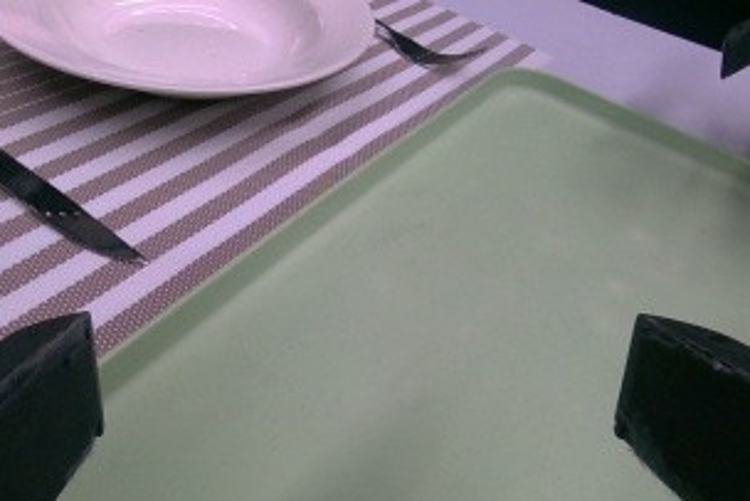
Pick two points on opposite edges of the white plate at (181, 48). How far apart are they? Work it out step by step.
True size ≈ 16.5 cm
Opposite edges: (18, 49), (363, 49)
Size in pixels = 363 - 18 = 345 px
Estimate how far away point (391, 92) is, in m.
0.326
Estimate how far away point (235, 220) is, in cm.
23.4
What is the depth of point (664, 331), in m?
0.078
